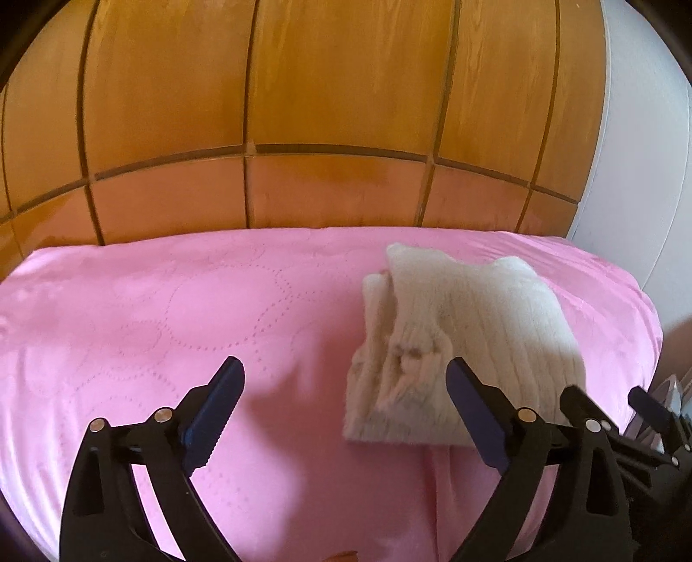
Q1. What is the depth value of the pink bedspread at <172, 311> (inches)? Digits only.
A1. 12

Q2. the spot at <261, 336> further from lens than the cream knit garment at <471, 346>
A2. yes

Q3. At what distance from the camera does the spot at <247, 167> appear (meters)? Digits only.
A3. 0.47

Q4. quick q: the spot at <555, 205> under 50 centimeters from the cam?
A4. no

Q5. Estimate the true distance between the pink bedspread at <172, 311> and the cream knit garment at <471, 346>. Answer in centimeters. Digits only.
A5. 34

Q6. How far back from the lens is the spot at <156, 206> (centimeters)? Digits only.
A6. 46

